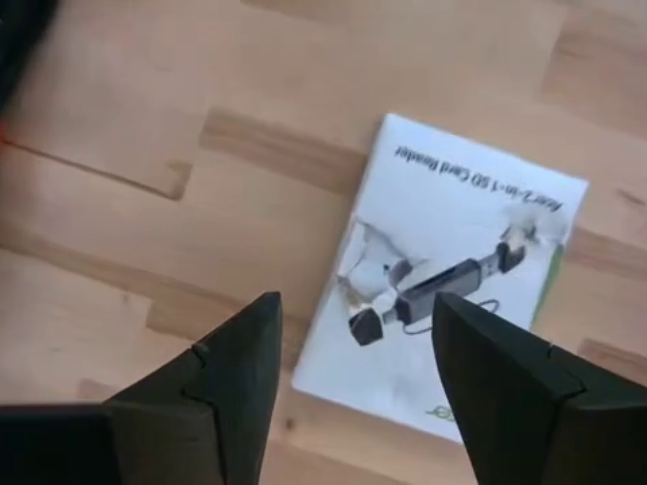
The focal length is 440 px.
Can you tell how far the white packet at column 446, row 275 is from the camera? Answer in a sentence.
Relative to the camera, the white packet at column 446, row 275 sits at a depth of 181 mm.
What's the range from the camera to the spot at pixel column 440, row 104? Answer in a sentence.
Measured from the camera, the spot at pixel column 440, row 104 is 179 mm away.
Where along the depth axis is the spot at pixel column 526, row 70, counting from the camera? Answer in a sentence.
In camera coordinates, the spot at pixel column 526, row 70 has a depth of 177 mm.
